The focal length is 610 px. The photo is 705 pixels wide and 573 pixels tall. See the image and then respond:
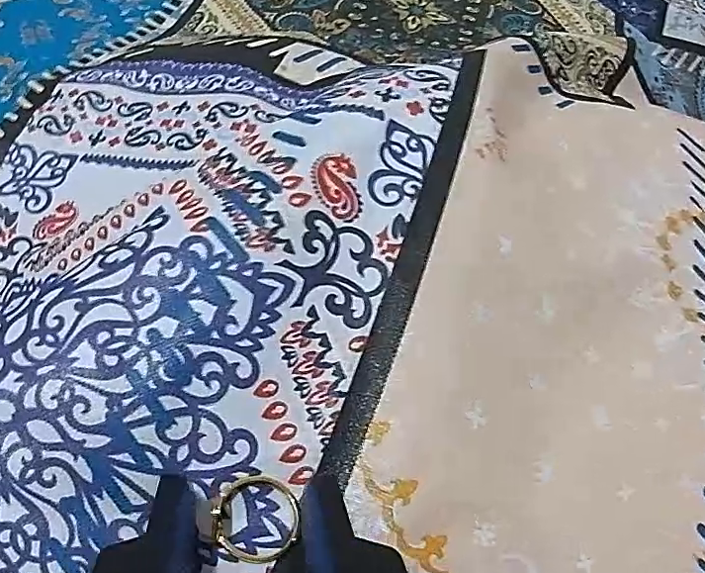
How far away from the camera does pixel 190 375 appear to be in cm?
11.9

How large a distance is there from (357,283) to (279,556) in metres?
0.063

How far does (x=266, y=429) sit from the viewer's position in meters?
0.121

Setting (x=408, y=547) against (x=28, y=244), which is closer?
(x=408, y=547)

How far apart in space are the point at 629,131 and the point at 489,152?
8.6cm

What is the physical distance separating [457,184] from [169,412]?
9.4 cm

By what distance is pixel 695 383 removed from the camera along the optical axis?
0.509ft

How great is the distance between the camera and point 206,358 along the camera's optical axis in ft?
0.398

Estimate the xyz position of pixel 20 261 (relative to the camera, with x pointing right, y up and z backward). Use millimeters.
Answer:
(-109, 10, -181)

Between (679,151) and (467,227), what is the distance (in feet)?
0.409

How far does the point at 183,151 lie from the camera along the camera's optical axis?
20.0 centimetres

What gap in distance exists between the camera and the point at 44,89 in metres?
0.221

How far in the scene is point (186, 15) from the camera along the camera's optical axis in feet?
1.003

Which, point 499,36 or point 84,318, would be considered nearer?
point 84,318

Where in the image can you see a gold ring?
[253, 515]

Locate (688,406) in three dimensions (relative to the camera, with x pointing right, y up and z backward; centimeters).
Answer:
(9.5, -3.0, -15.0)

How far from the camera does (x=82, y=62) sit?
0.821 feet

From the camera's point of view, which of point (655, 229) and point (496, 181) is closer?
point (496, 181)
